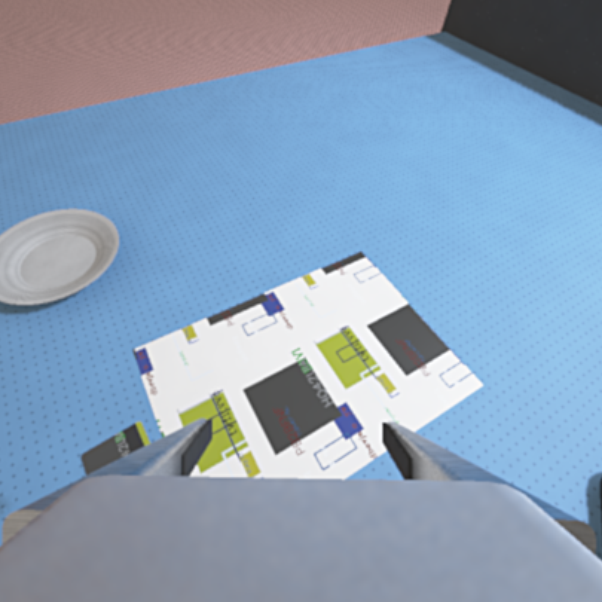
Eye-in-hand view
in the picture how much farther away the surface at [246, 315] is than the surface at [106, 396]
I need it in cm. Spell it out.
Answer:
Six centimetres
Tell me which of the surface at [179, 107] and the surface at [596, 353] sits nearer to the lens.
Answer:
The surface at [596, 353]
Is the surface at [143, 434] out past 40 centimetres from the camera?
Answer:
No
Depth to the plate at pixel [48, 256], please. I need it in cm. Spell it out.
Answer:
Thirty-nine centimetres
